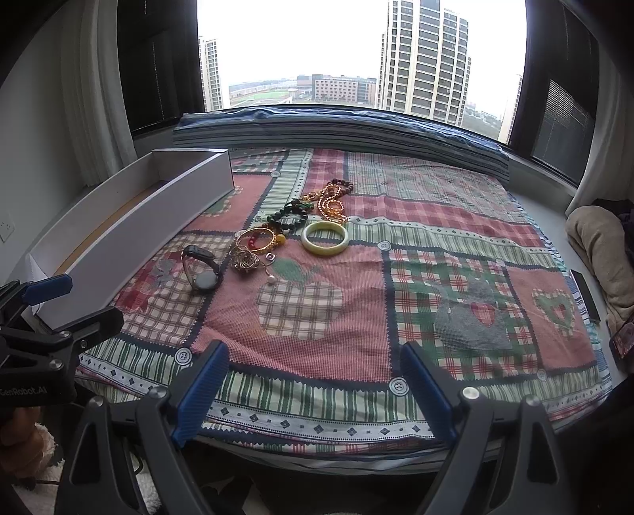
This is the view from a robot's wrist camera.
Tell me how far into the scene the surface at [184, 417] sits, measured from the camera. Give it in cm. 6.4 cm
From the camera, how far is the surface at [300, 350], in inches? 10.6 in
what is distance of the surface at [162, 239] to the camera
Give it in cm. 38.8 cm
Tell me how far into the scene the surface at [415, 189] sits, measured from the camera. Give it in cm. 53.4 cm
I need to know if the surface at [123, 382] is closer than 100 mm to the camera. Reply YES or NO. NO
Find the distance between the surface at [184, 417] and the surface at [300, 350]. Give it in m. 0.211 m
